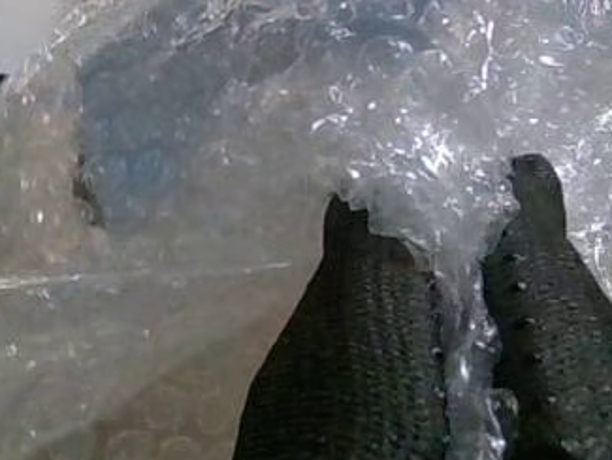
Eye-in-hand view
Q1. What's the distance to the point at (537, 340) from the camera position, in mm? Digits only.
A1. 64

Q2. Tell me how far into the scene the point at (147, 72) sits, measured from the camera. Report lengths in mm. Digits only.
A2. 124

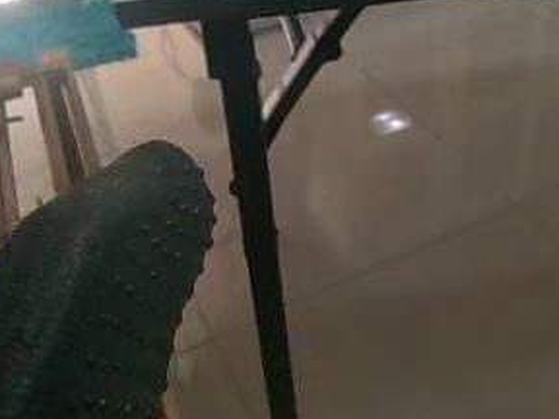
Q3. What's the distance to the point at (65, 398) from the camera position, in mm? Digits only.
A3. 68

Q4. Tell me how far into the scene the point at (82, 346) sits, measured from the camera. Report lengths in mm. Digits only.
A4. 70

